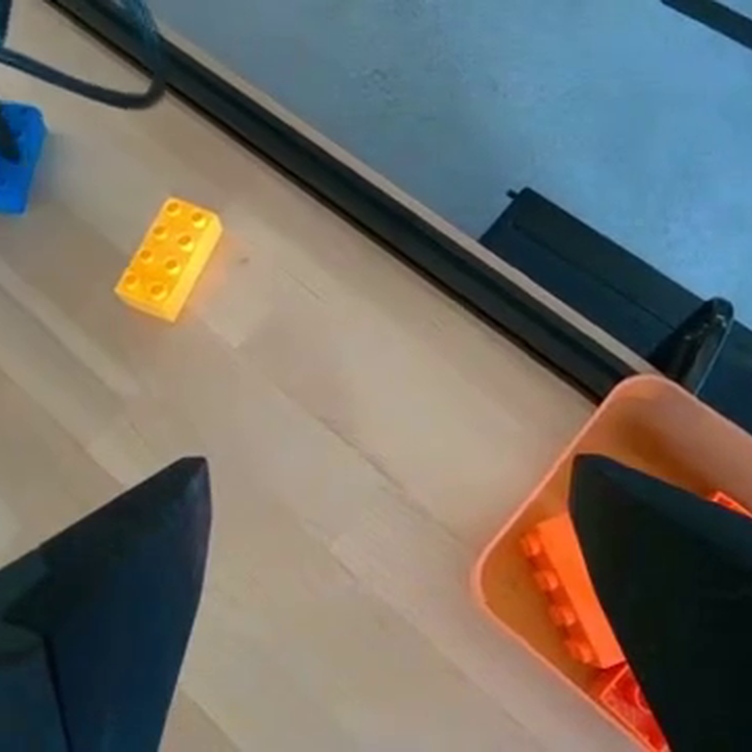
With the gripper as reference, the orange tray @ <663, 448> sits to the right.
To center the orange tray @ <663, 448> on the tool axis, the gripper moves 15.4 cm right and 9.2 cm down.
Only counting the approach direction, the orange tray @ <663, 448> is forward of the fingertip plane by 19.9 cm.
